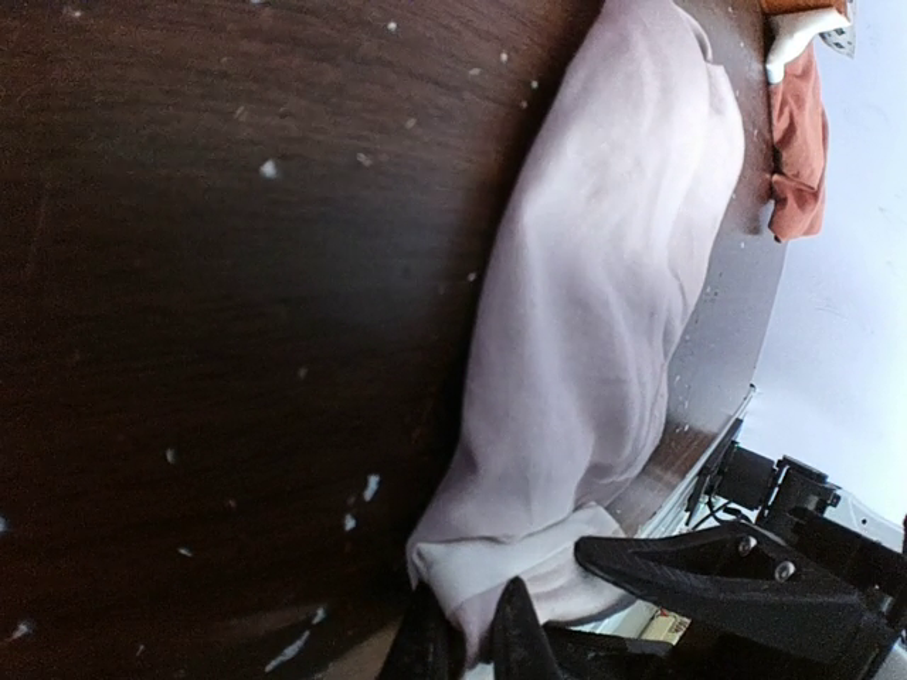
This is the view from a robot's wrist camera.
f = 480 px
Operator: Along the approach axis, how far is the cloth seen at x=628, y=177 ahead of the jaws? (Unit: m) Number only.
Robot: 0.034
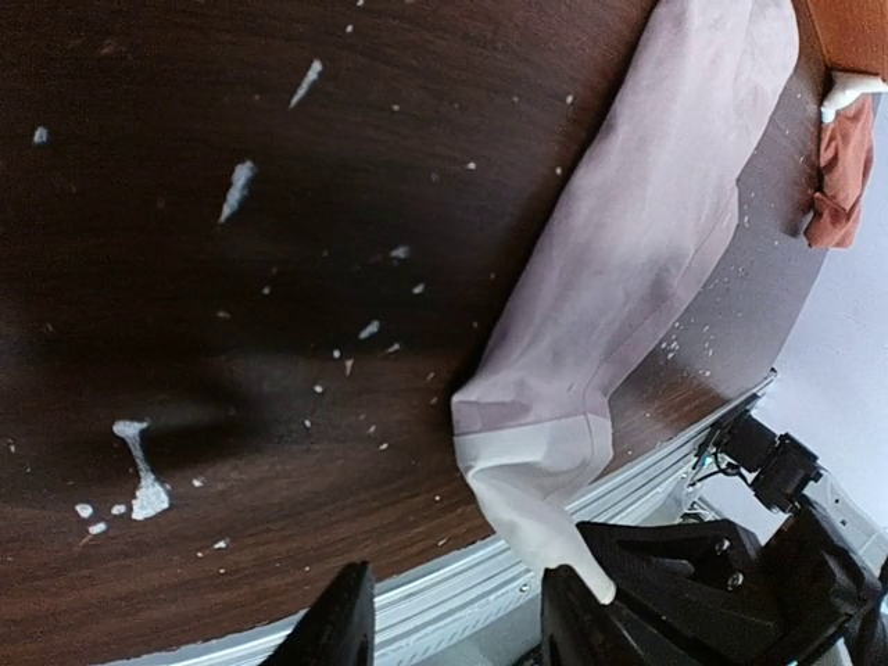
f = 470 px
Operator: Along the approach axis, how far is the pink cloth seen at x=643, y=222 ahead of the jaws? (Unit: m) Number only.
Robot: 0.085
